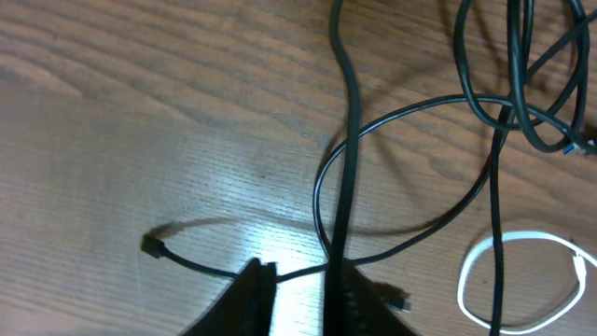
larger camera distance the spot at (263, 41) or the spot at (102, 245)	The spot at (102, 245).
est. distance the spot at (435, 316) to the spot at (263, 41)	248 millimetres.
depth of the spot at (483, 177)	215 millimetres.
sensor-to-spot at (431, 175) distance	215 millimetres.
distance from the spot at (68, 191) to the spot at (102, 245)	47 millimetres.
